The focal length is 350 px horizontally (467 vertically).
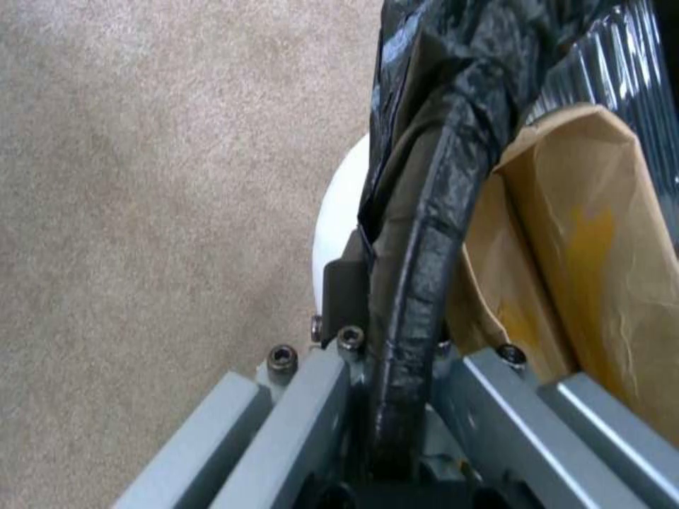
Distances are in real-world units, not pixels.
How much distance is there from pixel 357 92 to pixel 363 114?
0.04 m

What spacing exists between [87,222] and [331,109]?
1.165 feet

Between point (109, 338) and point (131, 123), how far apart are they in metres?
0.21

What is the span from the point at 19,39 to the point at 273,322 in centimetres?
40.1

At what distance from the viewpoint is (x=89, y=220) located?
15.51 inches

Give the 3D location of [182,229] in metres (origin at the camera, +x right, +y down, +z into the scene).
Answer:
(-0.194, -0.024, 0.429)

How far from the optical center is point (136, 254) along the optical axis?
403 millimetres

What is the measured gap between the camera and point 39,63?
418 mm

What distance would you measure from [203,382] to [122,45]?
1.164 feet

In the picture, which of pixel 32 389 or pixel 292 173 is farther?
pixel 292 173

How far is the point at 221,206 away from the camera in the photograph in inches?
17.86

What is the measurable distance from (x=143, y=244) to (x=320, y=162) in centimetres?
25.5

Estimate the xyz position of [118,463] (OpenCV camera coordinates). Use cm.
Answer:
(-22.3, 15.8, 34.7)

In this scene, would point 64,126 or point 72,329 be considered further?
point 64,126

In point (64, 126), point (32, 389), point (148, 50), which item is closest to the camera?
point (32, 389)

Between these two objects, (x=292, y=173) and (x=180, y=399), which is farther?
(x=292, y=173)

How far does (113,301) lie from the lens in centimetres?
38.2

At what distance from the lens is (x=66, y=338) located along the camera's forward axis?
0.36 metres

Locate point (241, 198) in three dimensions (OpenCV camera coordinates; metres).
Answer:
(-0.131, -0.057, 0.467)

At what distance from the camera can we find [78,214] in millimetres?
391

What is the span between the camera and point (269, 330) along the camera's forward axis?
43.6 cm

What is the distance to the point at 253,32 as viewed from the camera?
21.46 inches

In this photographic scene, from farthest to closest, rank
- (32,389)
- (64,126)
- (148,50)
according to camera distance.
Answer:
(148,50)
(64,126)
(32,389)
